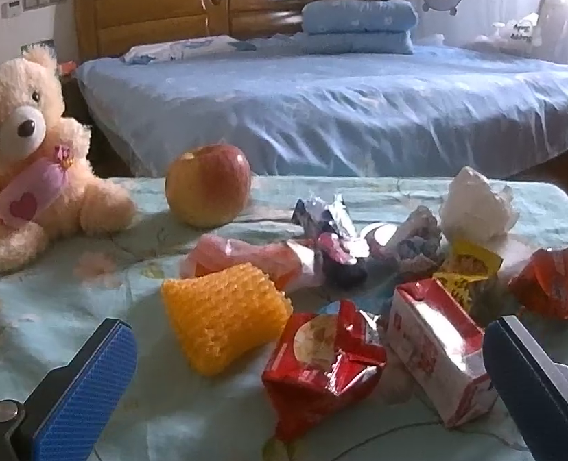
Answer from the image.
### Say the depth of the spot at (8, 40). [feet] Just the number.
6.0

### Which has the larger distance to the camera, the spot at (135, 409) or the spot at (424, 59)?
spot at (424, 59)

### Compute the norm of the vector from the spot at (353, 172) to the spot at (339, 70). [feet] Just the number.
2.4

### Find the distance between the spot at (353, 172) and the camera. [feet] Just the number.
2.1

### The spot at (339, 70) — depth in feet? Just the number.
4.1

